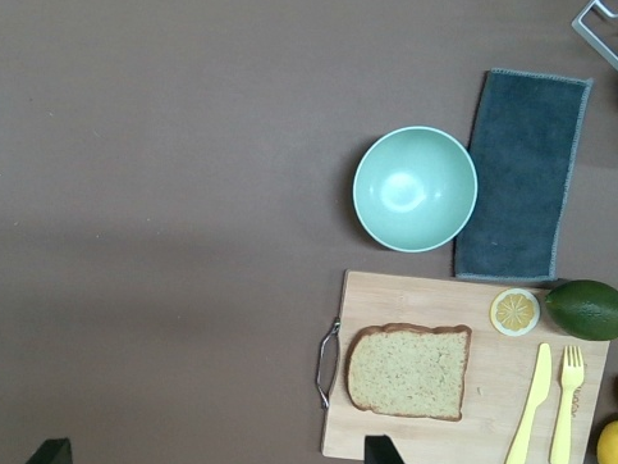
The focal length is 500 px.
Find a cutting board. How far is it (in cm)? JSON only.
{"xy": [472, 444], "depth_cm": 61.3}
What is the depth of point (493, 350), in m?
0.596
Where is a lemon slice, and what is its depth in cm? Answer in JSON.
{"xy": [515, 309], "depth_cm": 58.6}
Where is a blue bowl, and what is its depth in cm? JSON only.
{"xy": [416, 178], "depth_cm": 56.6}
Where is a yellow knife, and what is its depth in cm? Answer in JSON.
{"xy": [540, 383], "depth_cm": 60.0}
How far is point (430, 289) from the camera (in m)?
0.587
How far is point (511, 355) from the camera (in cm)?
59.7
